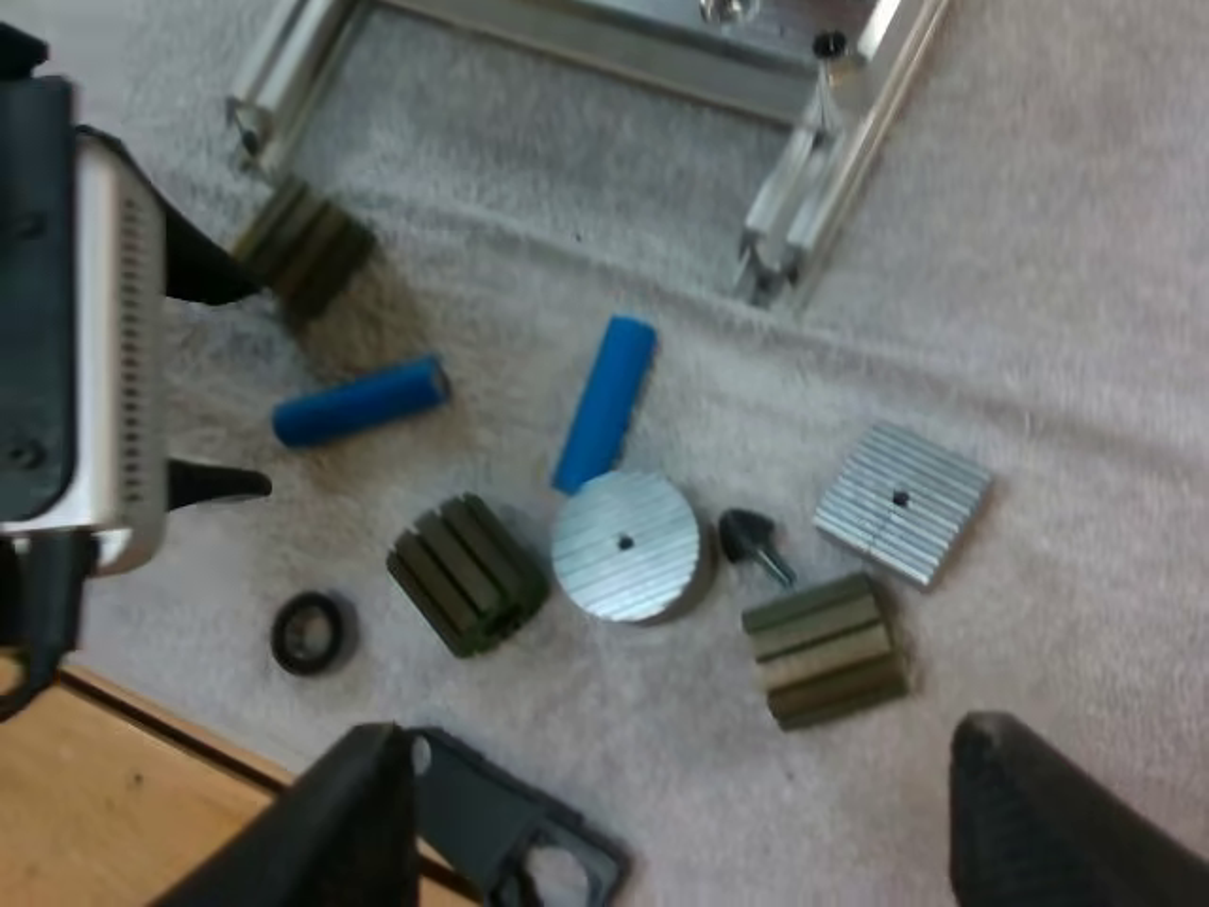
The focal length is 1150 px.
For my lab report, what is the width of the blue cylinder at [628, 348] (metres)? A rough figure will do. around 0.02 m
